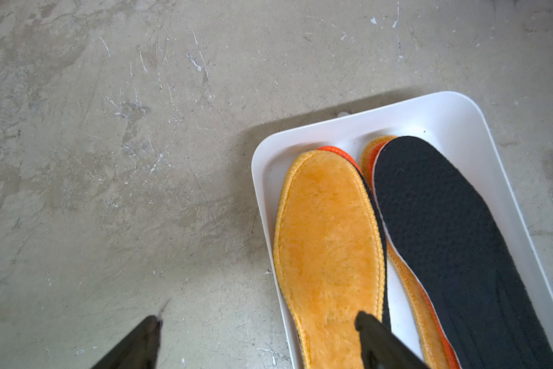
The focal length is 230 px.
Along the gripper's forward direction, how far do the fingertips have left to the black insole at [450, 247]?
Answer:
About 80 mm.
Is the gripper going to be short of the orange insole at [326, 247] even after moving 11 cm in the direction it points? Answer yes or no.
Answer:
No.
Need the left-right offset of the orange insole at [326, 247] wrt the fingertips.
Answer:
48 mm right.
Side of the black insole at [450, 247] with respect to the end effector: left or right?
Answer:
Right.
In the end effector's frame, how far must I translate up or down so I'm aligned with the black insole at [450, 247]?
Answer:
23 mm down.
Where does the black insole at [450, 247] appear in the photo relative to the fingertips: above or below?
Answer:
Above.
